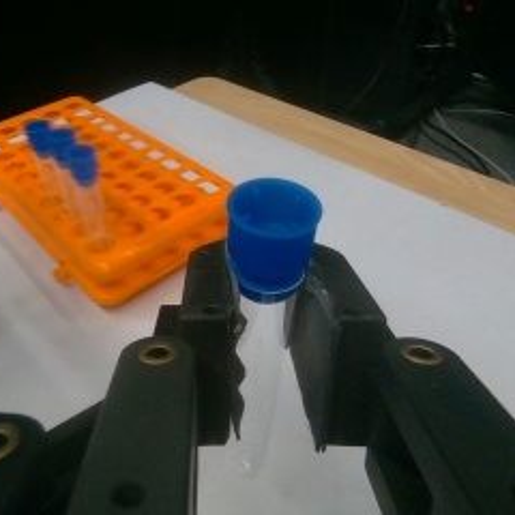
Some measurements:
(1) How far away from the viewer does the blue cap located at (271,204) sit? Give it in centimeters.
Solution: 7.2 centimeters
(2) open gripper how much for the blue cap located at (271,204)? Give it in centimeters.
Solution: 1.2 centimeters
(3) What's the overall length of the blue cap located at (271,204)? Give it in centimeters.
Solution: 2.0 centimeters
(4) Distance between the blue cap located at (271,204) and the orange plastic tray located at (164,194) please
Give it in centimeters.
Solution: 26.8 centimeters
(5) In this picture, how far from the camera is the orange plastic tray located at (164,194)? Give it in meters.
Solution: 0.334 meters
